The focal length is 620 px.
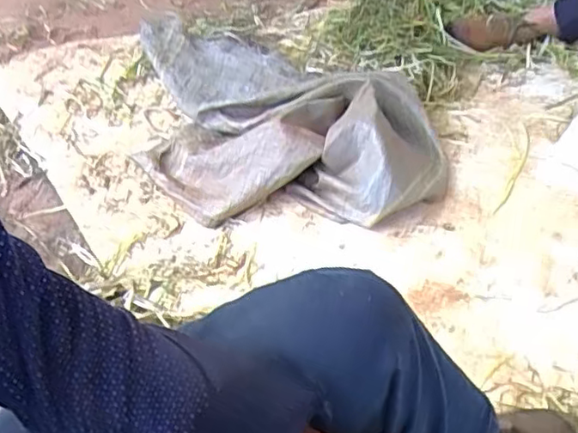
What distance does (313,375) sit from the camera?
1.342ft

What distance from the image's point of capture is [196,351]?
41.2cm

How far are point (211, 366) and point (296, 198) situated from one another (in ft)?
2.629

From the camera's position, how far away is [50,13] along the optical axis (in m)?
1.737

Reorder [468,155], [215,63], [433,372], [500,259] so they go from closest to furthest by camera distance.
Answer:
[433,372] → [500,259] → [468,155] → [215,63]

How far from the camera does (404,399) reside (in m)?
0.482

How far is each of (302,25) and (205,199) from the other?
2.404ft

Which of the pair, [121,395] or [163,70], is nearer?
[121,395]

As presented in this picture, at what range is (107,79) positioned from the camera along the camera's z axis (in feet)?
4.943

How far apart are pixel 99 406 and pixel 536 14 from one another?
1455 mm

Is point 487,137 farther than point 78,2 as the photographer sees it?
No

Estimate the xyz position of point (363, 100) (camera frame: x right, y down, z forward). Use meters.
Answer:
(0.148, -0.228, 1.217)

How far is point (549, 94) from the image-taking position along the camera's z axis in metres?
1.404

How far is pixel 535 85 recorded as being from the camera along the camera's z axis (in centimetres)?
145.2

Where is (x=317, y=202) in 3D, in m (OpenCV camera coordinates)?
(0.053, -0.027, 1.160)

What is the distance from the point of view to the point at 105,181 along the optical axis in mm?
1287

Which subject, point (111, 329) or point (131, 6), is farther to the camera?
point (131, 6)

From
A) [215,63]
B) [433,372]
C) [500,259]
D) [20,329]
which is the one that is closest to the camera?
[20,329]

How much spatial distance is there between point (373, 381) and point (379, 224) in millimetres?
687

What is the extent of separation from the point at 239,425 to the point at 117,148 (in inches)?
42.83

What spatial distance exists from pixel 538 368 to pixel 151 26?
1.293 m

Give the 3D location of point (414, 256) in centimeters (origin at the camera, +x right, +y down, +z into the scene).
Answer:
(21.8, 6.9, 107.1)

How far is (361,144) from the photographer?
1.123 m
